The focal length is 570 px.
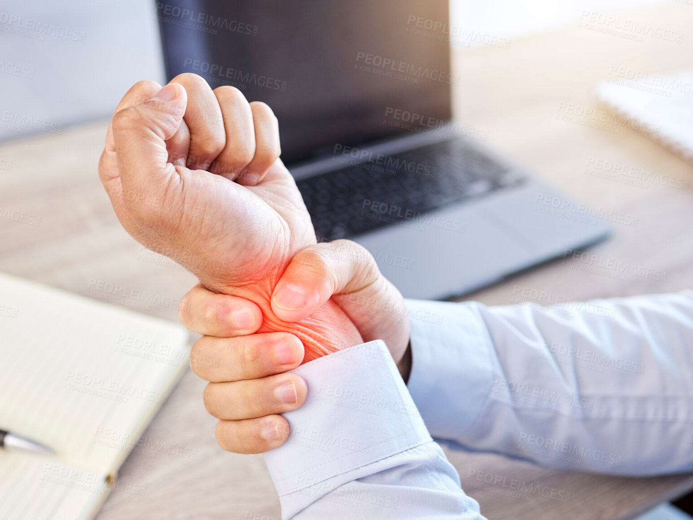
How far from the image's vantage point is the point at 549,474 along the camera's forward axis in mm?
506

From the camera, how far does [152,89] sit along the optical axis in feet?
1.38

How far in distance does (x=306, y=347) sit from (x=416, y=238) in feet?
0.92

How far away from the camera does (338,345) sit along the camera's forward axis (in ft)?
1.62

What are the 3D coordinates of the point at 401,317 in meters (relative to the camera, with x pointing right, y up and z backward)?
(0.05, -0.05, -0.54)

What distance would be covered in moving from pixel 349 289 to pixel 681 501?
0.70 m

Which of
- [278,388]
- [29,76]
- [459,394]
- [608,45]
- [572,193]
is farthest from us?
[29,76]

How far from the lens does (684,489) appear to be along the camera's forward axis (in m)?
0.52

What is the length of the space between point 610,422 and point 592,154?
47cm

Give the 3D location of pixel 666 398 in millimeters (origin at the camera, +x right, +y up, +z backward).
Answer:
(306, -132, -535)

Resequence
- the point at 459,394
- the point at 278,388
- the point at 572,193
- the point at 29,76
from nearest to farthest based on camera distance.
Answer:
the point at 278,388
the point at 459,394
the point at 572,193
the point at 29,76

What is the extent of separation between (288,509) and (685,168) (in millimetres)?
748

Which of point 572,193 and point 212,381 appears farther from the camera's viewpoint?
point 572,193

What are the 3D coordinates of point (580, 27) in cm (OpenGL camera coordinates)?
(50, 50, -121)

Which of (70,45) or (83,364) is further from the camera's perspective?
(70,45)

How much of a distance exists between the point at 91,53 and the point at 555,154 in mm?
2175

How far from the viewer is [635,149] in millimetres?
867

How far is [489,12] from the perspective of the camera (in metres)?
1.63

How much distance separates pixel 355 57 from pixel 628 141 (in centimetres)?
46

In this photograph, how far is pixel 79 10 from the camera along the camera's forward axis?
2.57m

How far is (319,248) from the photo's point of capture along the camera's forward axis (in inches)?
18.4

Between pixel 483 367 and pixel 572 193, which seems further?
pixel 572 193

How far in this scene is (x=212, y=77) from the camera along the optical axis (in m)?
0.69
